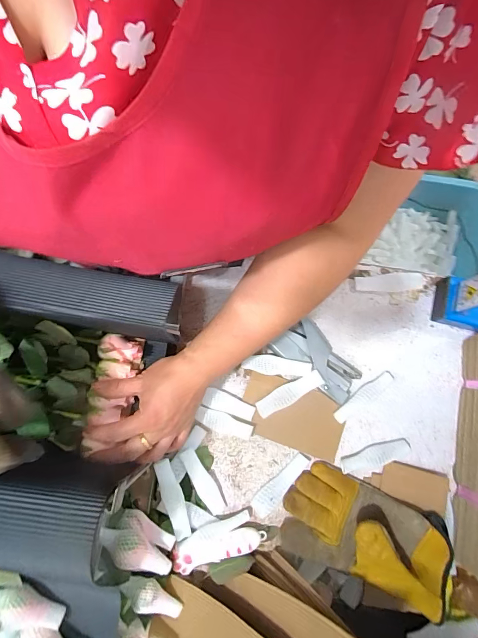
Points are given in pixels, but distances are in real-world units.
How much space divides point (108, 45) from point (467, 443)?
52.9 cm

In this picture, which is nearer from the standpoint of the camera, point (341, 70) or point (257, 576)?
point (341, 70)

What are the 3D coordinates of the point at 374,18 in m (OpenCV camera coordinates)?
(0.049, -0.108, 0.126)

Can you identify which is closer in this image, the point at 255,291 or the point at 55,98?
the point at 55,98

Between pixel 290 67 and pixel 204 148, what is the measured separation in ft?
0.153

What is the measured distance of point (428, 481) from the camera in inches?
17.67

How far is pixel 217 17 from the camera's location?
4.91 inches

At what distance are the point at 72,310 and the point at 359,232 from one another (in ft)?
0.785

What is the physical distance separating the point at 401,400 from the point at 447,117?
387mm

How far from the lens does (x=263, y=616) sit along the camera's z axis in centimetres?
36.9

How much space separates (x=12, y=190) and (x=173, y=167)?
0.078 metres

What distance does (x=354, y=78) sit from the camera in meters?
0.140

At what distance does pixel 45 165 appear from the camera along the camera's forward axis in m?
0.141

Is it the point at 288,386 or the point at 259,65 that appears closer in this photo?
the point at 259,65

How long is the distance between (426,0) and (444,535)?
1.622 ft

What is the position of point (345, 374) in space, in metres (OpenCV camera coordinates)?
(0.141, 0.074, 0.463)

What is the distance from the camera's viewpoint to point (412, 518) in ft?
1.355

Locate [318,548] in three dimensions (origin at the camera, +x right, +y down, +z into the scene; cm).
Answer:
(9.4, 26.9, 41.0)

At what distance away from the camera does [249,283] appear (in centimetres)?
33.0

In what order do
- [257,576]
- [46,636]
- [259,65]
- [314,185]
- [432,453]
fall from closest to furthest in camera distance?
[259,65], [314,185], [46,636], [257,576], [432,453]

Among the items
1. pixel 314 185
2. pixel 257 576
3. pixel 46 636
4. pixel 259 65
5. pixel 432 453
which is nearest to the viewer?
pixel 259 65

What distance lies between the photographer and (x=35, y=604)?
0.324 meters

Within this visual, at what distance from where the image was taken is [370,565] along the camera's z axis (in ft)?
1.262
